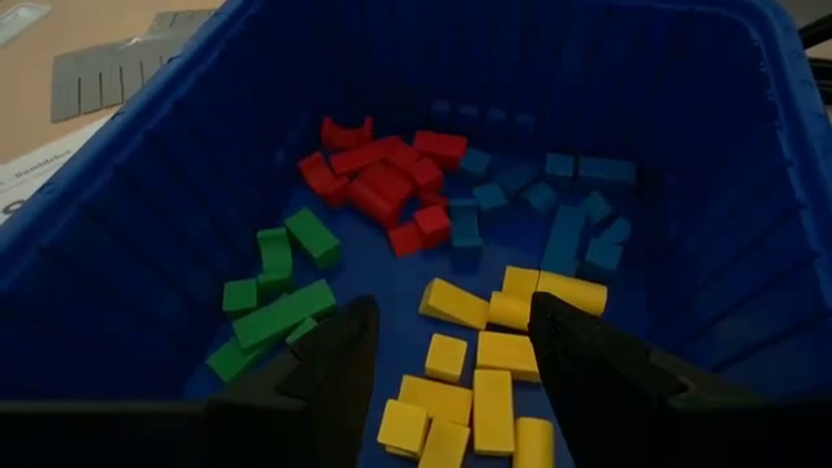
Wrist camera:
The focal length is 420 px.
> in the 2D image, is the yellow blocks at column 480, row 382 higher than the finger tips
No.
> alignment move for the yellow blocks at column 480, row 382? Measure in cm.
3.8 cm right; 16.9 cm down.
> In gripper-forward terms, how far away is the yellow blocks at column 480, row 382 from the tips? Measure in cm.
18.1 cm.
